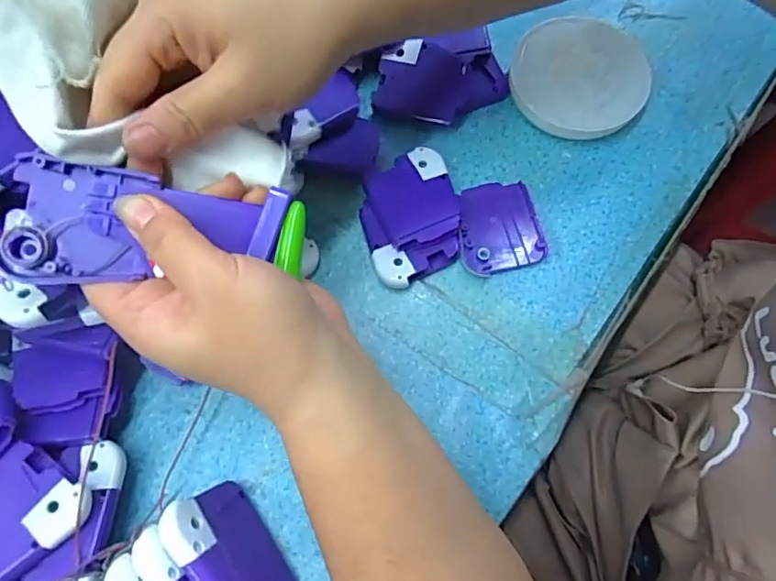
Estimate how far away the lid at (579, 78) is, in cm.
36.0
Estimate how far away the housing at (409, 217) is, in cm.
32.7
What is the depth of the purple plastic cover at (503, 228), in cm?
33.6
